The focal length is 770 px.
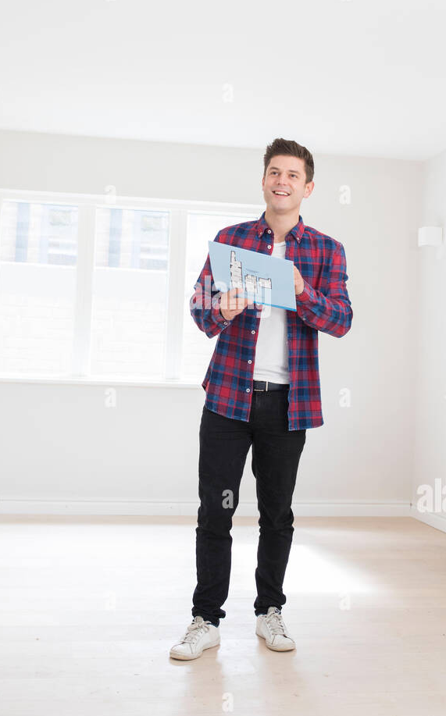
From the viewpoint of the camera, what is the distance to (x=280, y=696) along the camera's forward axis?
2169 mm

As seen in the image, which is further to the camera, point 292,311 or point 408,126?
point 408,126

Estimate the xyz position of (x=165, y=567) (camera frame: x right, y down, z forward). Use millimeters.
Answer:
(-267, 980, 3635)

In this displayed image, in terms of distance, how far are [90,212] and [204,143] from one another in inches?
34.6

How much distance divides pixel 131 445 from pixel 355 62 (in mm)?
2710

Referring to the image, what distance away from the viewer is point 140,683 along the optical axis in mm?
2230

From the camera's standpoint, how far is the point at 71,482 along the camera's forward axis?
16.2 ft

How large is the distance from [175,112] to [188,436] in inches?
80.1

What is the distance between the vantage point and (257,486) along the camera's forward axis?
8.11 ft

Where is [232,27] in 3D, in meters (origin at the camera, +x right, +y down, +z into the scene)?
(0.04, -1.42, 3.25)

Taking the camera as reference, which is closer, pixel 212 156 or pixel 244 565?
pixel 244 565

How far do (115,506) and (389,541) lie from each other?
1.73 m

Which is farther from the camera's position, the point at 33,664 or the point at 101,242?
the point at 101,242

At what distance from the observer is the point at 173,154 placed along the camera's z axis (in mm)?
5028

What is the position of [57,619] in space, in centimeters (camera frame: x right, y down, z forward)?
(-60, 95, 283)

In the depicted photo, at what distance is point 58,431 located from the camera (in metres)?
4.94

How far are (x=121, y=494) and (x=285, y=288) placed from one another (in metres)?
3.10

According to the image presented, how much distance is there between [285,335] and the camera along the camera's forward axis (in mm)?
2427

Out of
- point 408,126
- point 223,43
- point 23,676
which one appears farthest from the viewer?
point 408,126

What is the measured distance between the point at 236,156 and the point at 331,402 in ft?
5.80

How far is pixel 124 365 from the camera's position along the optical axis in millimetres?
5095

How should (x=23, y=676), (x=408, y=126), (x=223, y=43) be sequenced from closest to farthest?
(x=23, y=676) → (x=223, y=43) → (x=408, y=126)

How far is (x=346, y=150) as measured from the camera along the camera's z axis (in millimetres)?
5018
